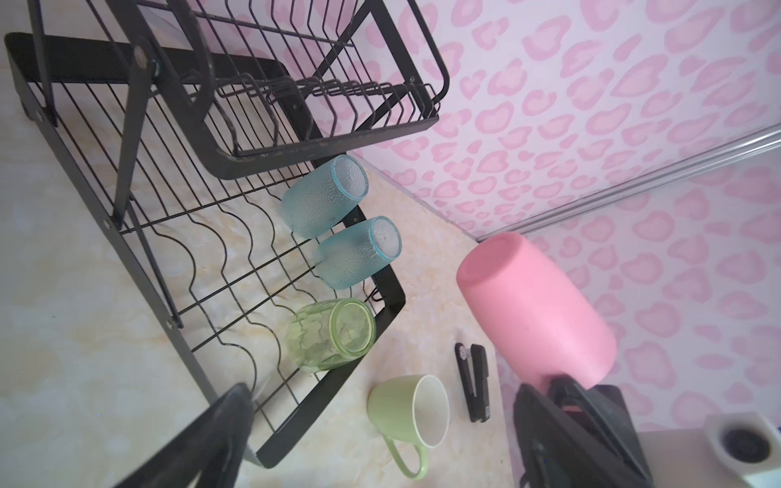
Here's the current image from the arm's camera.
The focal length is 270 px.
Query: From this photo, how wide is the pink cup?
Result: 7.0 cm
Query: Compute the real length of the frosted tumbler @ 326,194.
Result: 12.9 cm
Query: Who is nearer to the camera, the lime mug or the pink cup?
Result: the pink cup
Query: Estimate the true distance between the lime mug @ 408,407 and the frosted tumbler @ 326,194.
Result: 27.9 cm
